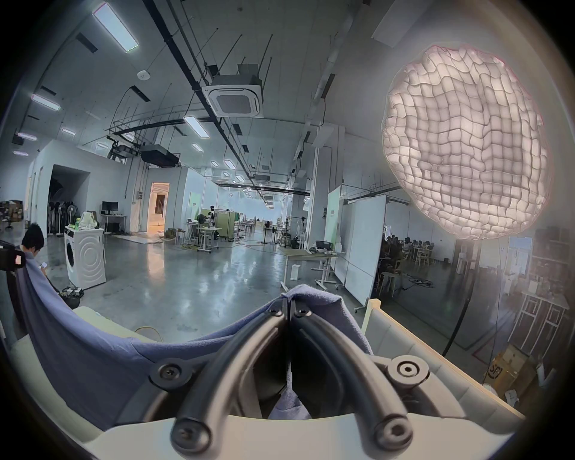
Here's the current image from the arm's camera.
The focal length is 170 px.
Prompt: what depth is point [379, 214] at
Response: 2.33 m

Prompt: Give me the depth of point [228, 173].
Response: 7.06 m

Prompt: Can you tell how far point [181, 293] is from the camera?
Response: 2.25 m

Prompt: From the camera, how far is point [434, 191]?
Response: 0.58 m

